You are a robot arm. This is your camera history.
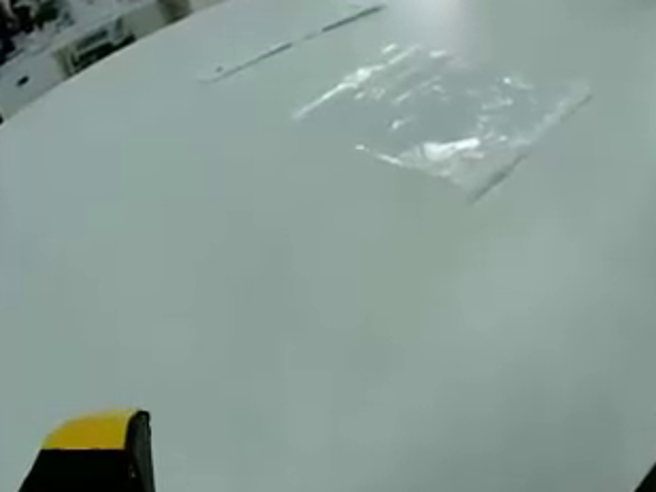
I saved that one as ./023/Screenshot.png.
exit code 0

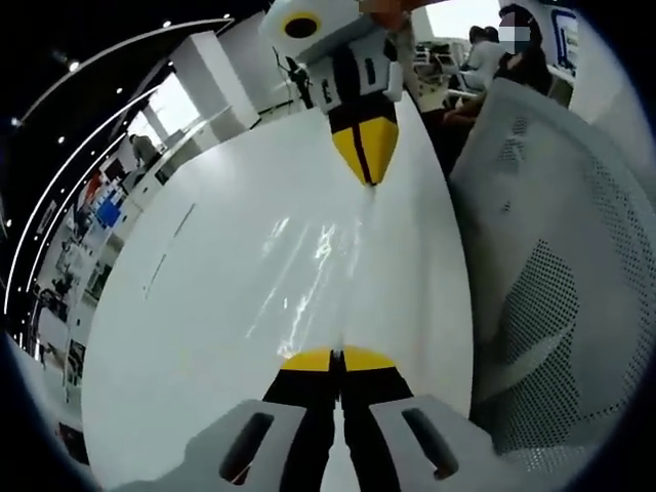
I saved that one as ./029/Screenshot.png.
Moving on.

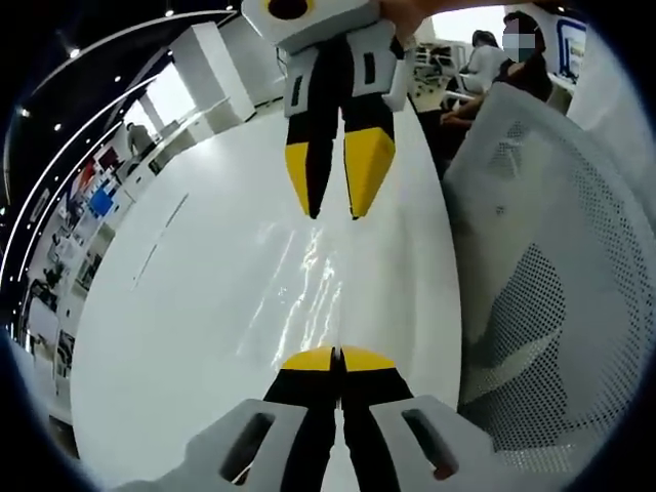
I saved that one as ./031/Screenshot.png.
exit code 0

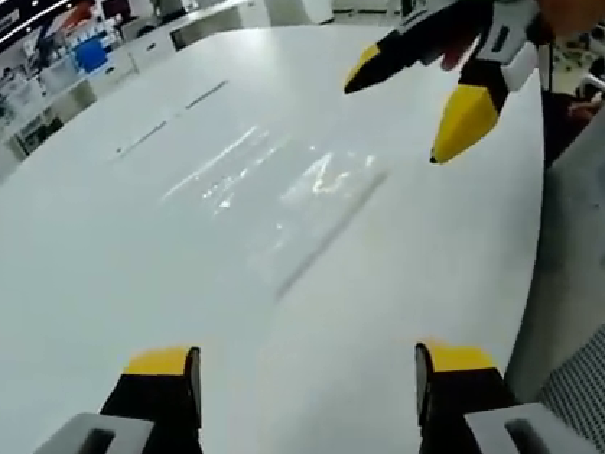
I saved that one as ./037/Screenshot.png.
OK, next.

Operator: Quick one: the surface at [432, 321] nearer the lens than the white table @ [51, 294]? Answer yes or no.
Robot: yes
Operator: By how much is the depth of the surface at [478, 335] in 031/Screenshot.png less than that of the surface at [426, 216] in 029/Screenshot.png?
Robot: 8.6 centimetres
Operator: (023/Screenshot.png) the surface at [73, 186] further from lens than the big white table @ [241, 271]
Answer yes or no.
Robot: yes
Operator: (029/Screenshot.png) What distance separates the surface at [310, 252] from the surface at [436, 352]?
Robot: about 18.0 centimetres
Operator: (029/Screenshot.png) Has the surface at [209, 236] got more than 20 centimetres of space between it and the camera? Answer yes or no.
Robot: yes
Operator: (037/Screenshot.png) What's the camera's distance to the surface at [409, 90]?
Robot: about 40.9 centimetres
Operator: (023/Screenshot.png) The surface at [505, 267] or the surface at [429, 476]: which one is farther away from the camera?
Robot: the surface at [505, 267]
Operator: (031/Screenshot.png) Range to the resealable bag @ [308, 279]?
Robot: about 23.1 centimetres
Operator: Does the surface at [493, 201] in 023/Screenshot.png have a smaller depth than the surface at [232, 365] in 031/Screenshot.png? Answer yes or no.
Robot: no
